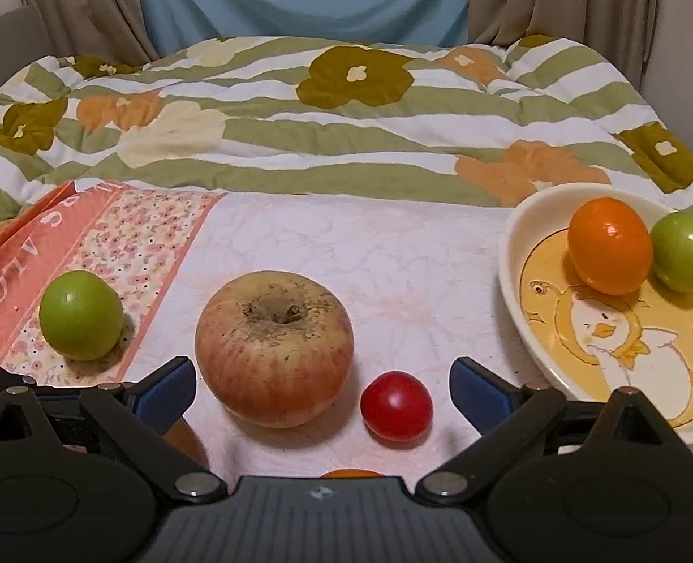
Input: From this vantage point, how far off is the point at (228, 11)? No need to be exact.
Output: 123 cm
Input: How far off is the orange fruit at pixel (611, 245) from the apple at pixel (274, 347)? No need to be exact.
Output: 19 cm
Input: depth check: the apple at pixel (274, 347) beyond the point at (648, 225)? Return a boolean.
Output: false
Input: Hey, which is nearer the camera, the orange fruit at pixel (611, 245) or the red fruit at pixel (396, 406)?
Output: the red fruit
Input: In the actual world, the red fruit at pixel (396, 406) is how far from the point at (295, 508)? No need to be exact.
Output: 14 cm
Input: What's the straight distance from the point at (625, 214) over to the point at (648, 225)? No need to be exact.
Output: 8 cm
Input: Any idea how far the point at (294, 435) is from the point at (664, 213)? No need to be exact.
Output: 30 cm
